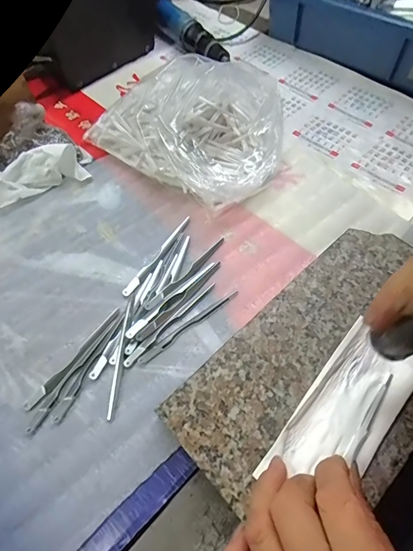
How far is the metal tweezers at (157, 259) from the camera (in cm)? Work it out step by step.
Opposite edges: (189, 219), (123, 296)
True size parallel to the image plane ≈ 9.7 cm
Size in pixels = √((189 - 123)² + (296 - 219)²) = 101 px
Focal length ≈ 350 px
Depth = focal length · true size / size in pixels = 350 · 9.7 / 101 = 33.6 cm
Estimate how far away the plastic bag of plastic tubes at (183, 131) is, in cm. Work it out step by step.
Opposite edges: (118, 99), (274, 176)
True size parallel to the image plane ≈ 18.4 cm
Size in pixels = √((274 - 118)² + (176 - 99)²) = 174 px
Depth = focal length · true size / size in pixels = 350 · 18.4 / 174 = 37.0 cm
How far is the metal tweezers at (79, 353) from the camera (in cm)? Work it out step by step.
Opposite edges: (120, 310), (25, 410)
True size parallel to the image plane ≈ 11.4 cm
Size in pixels = √((120 - 25)² + (410 - 310)²) = 138 px
Depth = focal length · true size / size in pixels = 350 · 11.4 / 138 = 28.9 cm
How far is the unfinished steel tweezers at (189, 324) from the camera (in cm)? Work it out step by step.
Opposite edges: (139, 363), (235, 291)
True size parallel to the image plane ≈ 10.2 cm
Size in pixels = √((235 - 139)² + (363 - 291)²) = 120 px
Depth = focal length · true size / size in pixels = 350 · 10.2 / 120 = 29.7 cm
